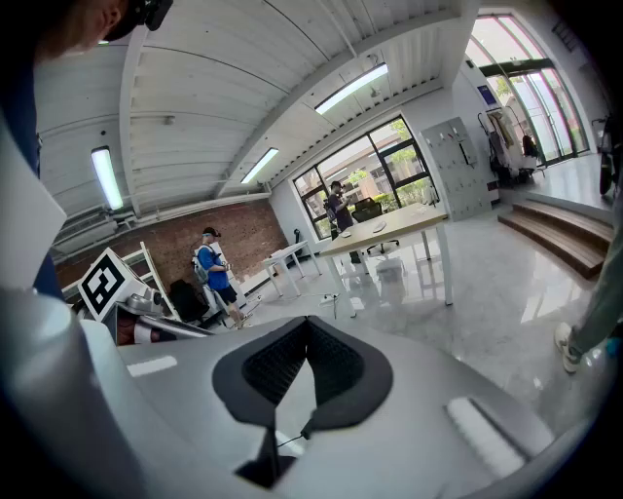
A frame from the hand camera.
### Looking at this photo, what's the depth of the spot at pixel x=300, y=311? No need to be exact. Tell me briefly.
6 ft, roughly.

### Looking at this photo, what's the depth of the spot at pixel x=421, y=172? No need to be exact. Tell me briefly.
9 ft, roughly.

### Looking at this photo, what's the depth of the spot at pixel x=230, y=217? No need to be exact. Tell me briefly.
12 ft, roughly.

### Looking at this photo, what's the depth of the spot at pixel x=248, y=140? No need to be exact. Tell me briefly.
7 ft, roughly.

### Looking at this photo, what's the depth of the spot at pixel x=276, y=119? No need to be exact. Tell me briefly.
6 ft, roughly.

